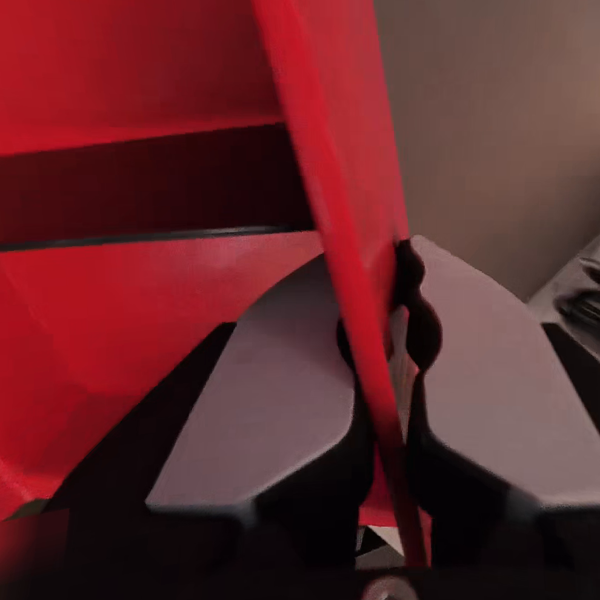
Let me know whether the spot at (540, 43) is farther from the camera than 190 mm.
Yep
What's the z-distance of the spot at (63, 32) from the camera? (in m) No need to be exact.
About 0.17 m
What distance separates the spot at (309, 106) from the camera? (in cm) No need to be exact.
About 6 cm
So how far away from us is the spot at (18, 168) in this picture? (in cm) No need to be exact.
About 19 cm
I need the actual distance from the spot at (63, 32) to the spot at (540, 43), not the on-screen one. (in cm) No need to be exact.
About 32 cm
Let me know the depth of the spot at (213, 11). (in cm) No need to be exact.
About 15 cm
